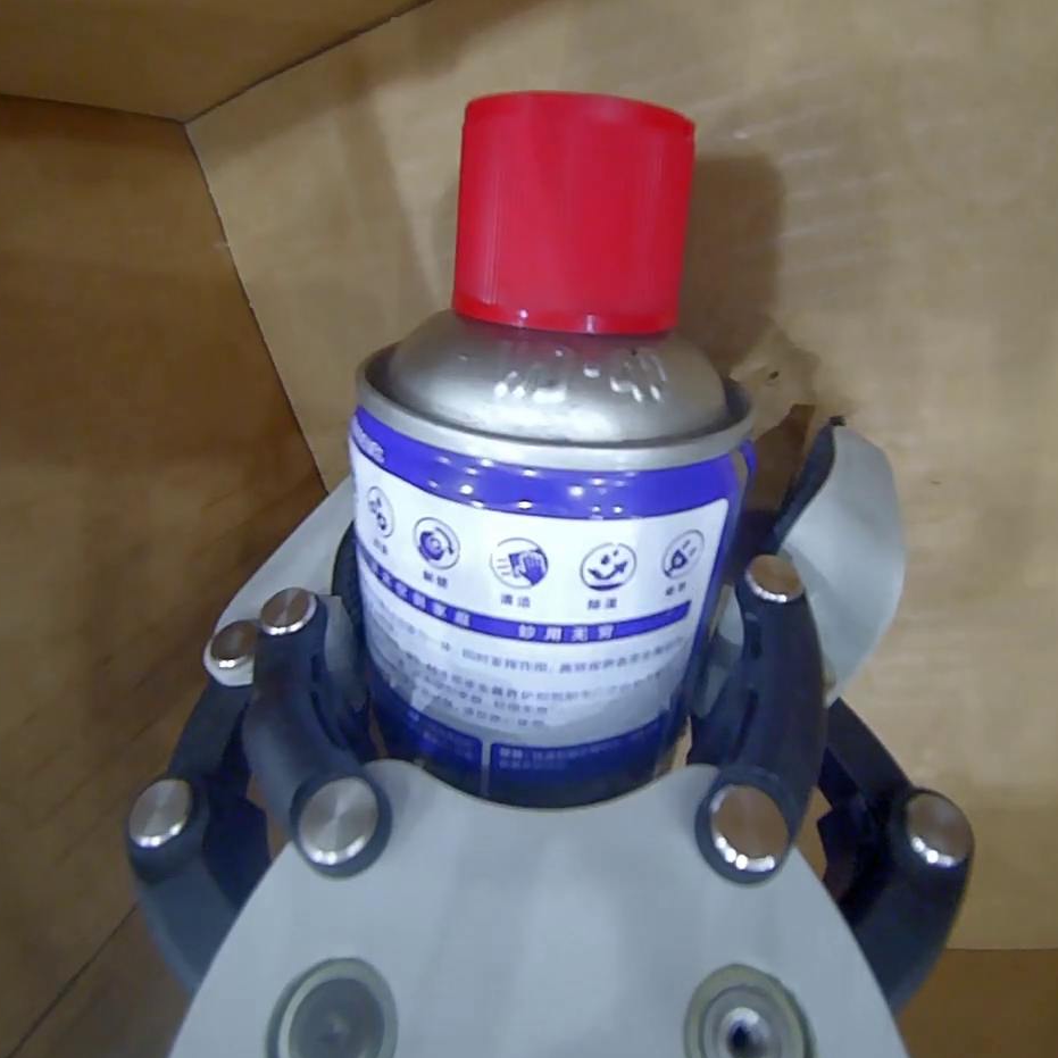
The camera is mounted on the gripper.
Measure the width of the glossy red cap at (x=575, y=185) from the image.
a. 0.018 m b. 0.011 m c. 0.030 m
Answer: c. 0.030 m
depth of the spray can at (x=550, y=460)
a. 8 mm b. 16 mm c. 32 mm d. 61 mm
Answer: d. 61 mm
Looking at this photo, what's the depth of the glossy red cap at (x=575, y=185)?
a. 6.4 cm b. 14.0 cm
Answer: a. 6.4 cm
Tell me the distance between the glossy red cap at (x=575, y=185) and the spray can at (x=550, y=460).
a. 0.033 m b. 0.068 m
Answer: a. 0.033 m
